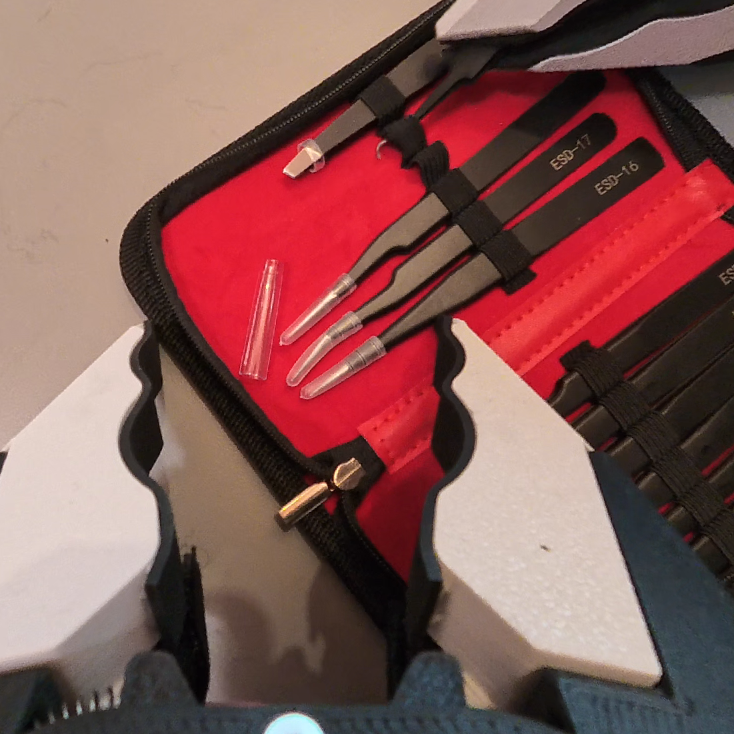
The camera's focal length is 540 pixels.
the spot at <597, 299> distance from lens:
16.6 centimetres
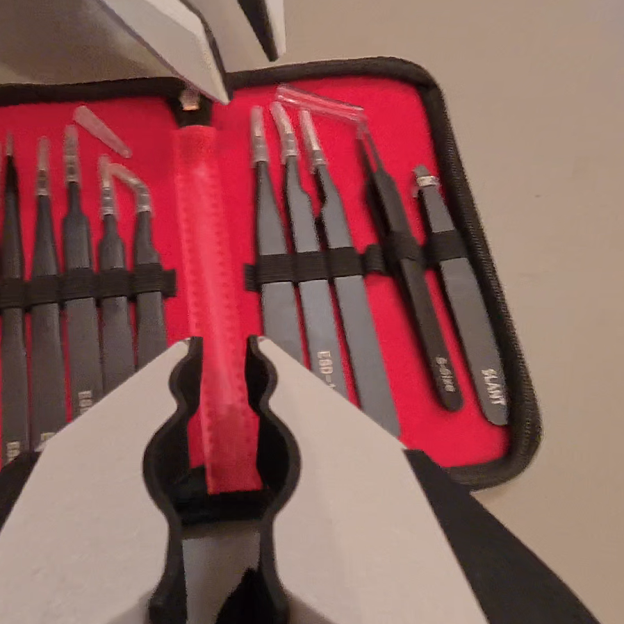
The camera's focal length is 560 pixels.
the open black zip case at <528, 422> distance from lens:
16.8 centimetres
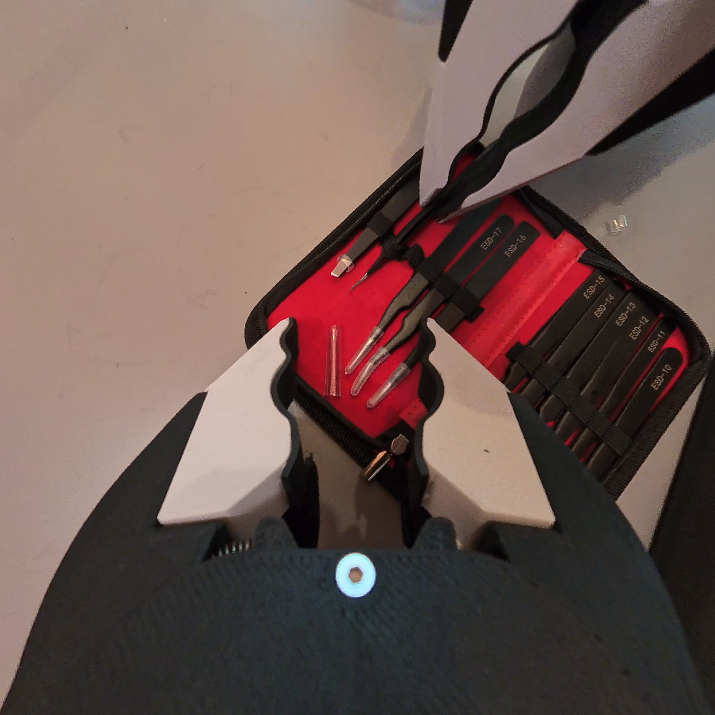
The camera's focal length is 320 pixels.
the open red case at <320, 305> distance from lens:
15.4 centimetres
